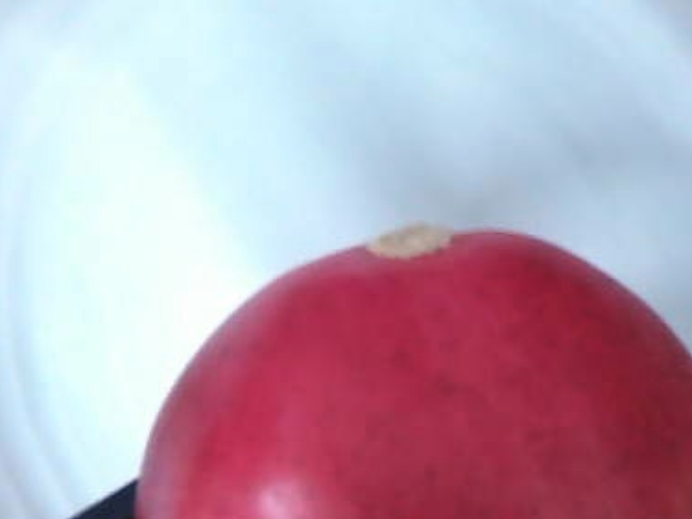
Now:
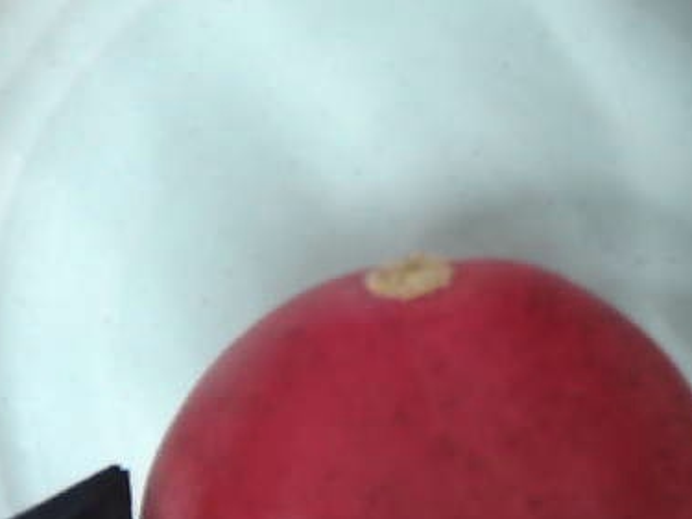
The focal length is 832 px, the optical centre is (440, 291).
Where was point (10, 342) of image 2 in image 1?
[22, 282]
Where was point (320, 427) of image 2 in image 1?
moved
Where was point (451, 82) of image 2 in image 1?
[379, 46]
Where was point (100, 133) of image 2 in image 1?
[92, 102]
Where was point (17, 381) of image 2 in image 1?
[29, 314]
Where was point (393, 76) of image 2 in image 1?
[332, 43]
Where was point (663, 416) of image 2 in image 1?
on the gripper
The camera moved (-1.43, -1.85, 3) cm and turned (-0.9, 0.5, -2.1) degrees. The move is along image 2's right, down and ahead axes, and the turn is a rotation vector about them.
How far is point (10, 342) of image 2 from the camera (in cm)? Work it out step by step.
Same point in image 1: (22, 282)
Lens distortion: small
Corrected for the turn = (22, 282) rotated by (0.9, -0.5, 2.1) degrees = (14, 253)
Parallax in y = 253 - 342 = -89 px
Pixels from centre = 253 - 291 = -38 px
Depth = (focal length * move down - pixels from centre * move ahead) / parallax = (832 * (-1.85) - (-38) * 3) / (-89) = (-1539.2 - (-114)) / (-89) = -1425.2 / (-89) = 16.0 cm
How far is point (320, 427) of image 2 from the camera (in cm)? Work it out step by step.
Same point in image 1: it moved, so can't triangulate
Estimated depth ~ 8.7 cm
